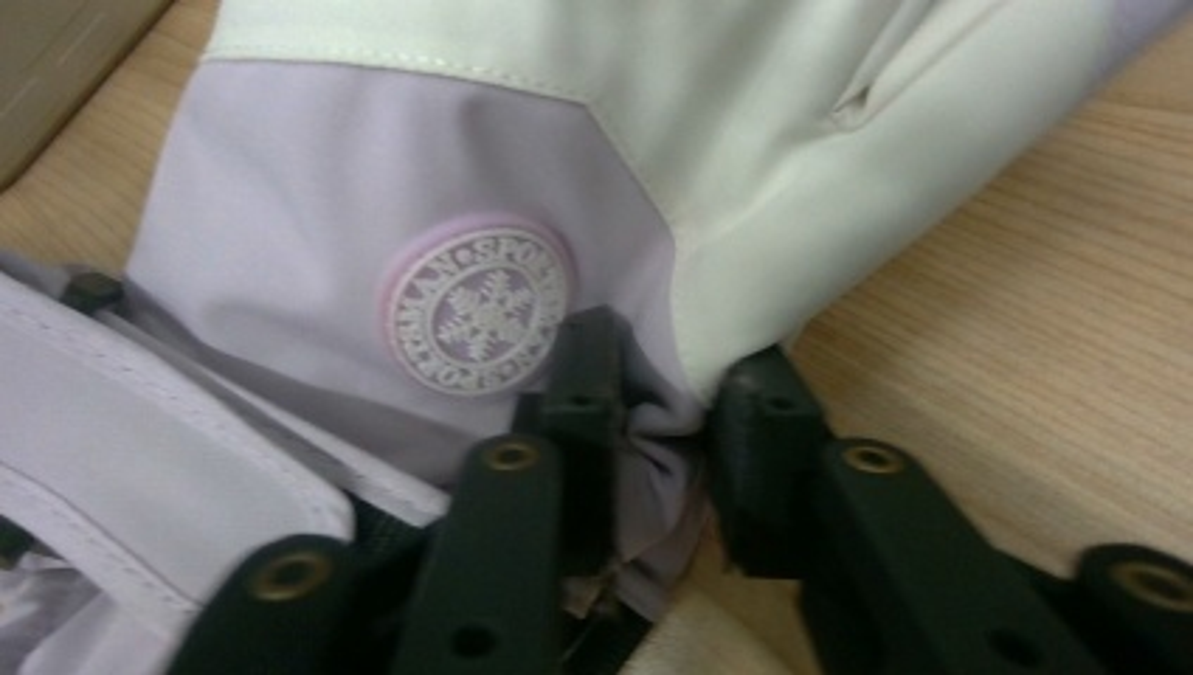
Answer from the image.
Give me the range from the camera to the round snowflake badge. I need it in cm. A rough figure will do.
8
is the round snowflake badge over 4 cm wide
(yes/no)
no
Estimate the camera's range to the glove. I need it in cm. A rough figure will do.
7
